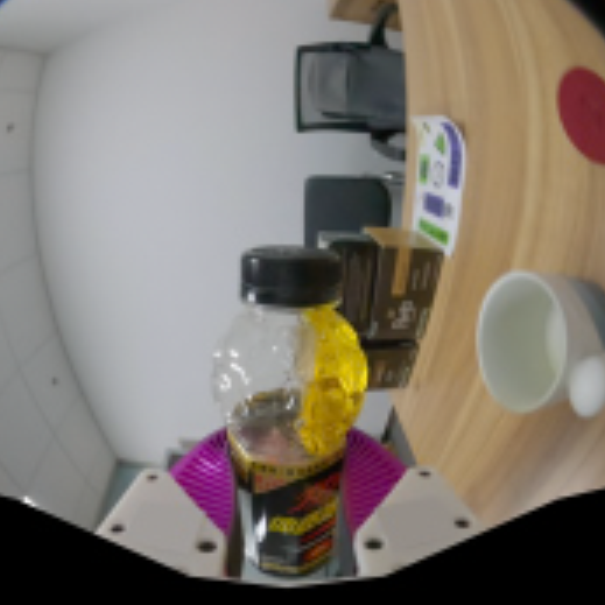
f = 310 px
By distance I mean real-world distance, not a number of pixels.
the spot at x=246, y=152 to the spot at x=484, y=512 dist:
1.6m
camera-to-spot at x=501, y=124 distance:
0.2m
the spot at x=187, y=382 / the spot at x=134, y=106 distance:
1.8m
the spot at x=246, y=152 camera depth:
1.4m
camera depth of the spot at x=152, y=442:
2.2m
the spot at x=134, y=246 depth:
1.5m
